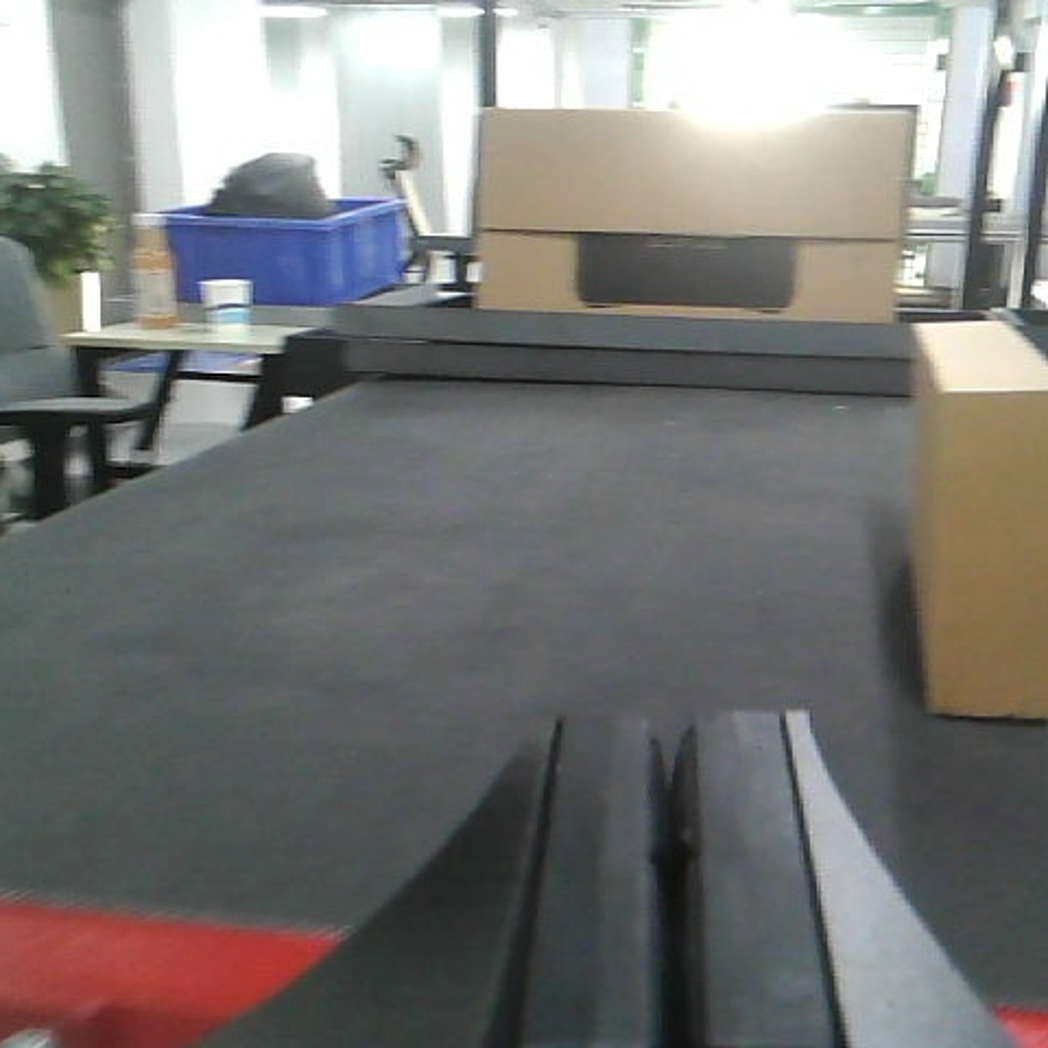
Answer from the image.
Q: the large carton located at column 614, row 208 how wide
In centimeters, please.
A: Approx. 20.2 centimetres
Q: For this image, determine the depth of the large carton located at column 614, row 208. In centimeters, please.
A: Approx. 116.0 centimetres
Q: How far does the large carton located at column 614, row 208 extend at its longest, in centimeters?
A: Approx. 46.0 centimetres
